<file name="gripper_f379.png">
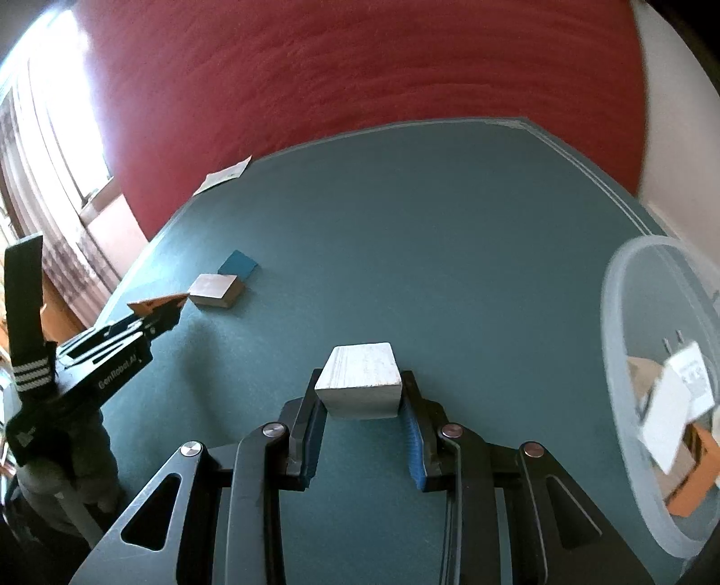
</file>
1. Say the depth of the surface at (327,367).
10.9 centimetres.
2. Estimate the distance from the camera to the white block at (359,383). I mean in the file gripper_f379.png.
9.6 centimetres.
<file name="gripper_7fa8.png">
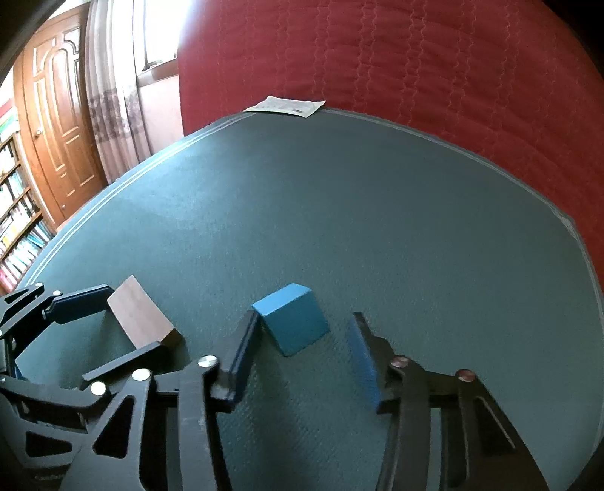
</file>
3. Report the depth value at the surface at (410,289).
13.0 centimetres.
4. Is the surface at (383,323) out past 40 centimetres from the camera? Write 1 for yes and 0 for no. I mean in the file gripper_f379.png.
0
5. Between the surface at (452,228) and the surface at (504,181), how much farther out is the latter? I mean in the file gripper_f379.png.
3.6 centimetres.
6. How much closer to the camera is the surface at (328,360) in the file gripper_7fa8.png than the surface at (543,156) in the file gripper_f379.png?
16.5 centimetres.
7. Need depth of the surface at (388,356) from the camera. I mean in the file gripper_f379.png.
11.4 centimetres.
